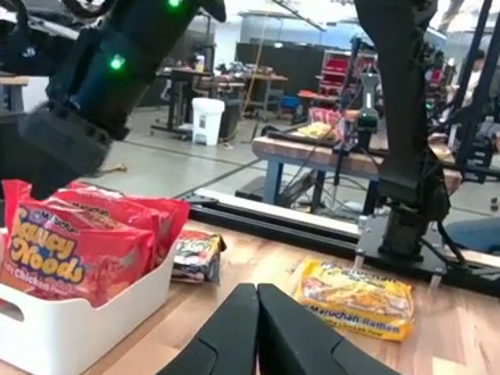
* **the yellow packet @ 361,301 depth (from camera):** 47.2 cm
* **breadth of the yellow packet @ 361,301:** 12.7 cm
